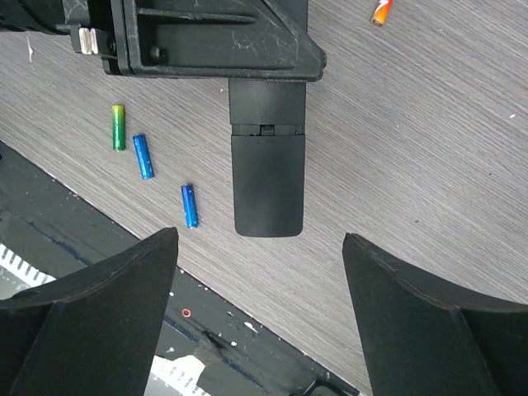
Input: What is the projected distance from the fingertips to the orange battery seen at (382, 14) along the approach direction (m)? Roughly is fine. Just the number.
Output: 0.20
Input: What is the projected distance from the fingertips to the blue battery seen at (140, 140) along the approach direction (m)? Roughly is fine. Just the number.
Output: 0.16
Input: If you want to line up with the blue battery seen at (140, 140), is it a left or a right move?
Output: left
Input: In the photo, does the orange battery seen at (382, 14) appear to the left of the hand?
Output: No.
